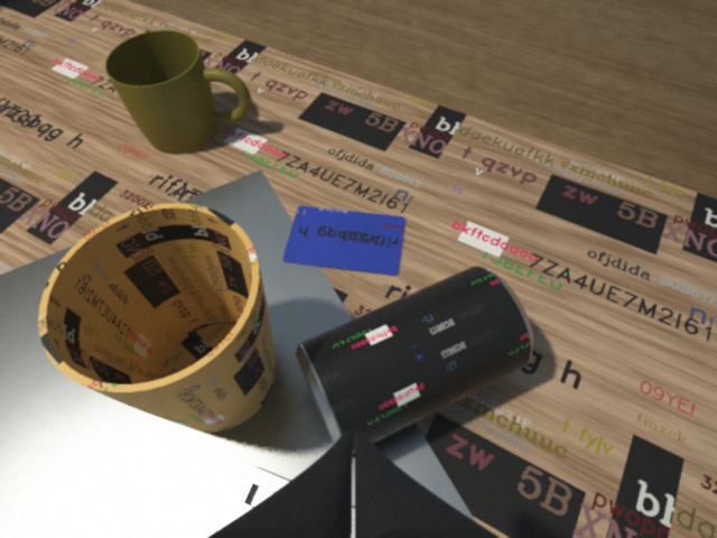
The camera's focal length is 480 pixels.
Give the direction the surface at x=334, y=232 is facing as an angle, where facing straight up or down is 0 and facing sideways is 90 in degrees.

0°.

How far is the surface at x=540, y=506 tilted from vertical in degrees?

90°.

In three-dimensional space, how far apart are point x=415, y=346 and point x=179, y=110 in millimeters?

272 millimetres.

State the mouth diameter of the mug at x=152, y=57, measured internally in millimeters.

70 millimetres.

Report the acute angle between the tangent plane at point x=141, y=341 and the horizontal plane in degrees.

83°.

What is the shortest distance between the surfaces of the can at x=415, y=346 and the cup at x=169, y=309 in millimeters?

13 millimetres.

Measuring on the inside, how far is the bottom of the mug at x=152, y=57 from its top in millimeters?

68 millimetres.

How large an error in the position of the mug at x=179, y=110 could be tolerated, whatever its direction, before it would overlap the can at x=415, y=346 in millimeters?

218 millimetres.

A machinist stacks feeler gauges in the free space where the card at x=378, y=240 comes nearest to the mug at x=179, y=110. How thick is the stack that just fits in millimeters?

96 millimetres.

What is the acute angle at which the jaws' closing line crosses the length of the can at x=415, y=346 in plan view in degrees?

26°.

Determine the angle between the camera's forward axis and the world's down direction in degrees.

32°.

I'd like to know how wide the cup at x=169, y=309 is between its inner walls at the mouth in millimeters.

90 millimetres.

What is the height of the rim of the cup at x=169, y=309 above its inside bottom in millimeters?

107 millimetres.

